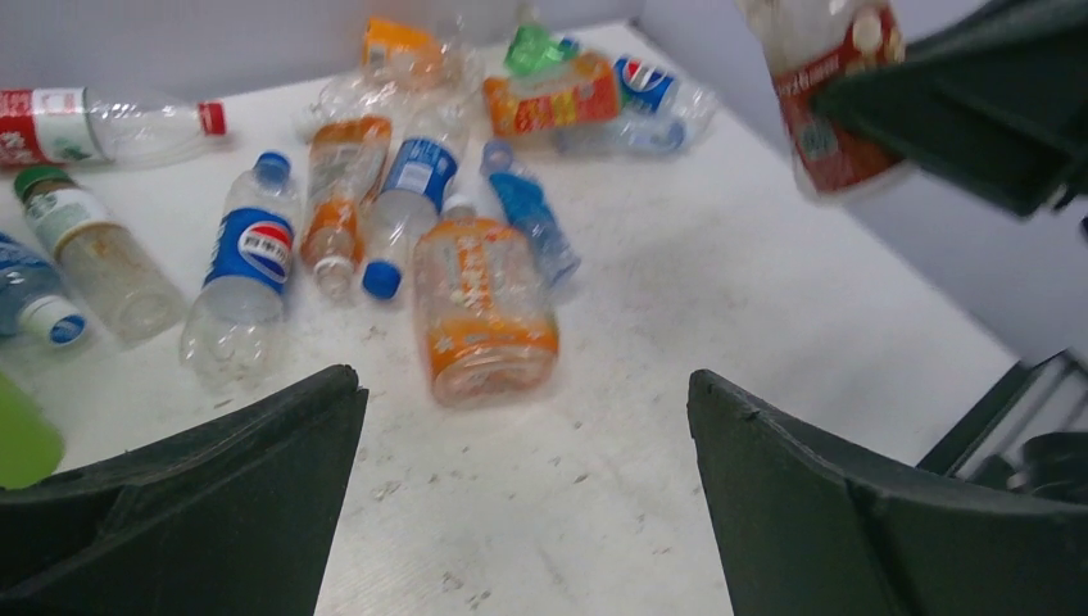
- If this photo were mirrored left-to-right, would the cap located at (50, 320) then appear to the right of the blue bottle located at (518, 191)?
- Yes
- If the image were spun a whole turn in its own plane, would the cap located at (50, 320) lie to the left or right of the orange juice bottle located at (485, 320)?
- Left
